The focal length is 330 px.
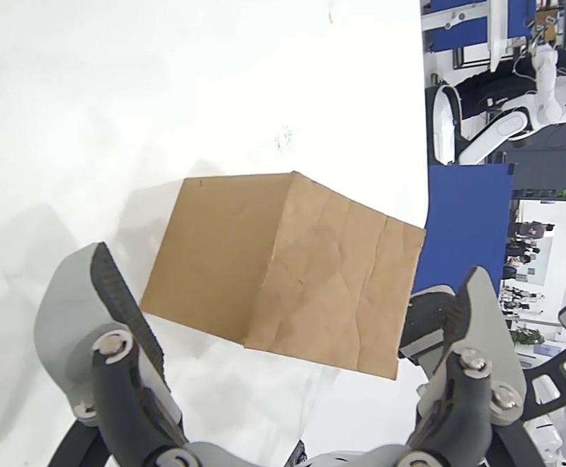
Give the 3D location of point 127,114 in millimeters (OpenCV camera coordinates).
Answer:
(-77, -59, 170)

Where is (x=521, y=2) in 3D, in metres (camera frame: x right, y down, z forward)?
(1.669, -1.627, 2.247)

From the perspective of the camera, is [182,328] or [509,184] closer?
[182,328]

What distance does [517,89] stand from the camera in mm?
2229

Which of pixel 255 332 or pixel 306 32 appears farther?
pixel 306 32

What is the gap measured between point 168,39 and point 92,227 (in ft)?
0.36

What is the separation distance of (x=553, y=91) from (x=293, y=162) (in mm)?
2218

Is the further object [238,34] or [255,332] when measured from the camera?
[238,34]

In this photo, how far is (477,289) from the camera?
104 mm

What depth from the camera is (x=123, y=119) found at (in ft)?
0.55

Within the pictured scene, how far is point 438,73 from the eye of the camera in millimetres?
3041

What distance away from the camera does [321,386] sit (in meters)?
0.36

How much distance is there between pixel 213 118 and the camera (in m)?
0.21

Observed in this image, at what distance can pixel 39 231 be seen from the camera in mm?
142

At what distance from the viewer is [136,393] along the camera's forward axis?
0.07 m

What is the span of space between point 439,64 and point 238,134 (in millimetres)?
3482

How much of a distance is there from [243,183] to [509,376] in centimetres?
13.1

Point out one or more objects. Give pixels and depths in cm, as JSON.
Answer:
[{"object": "brown cardboard carton", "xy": [279, 272], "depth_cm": 14.4}]
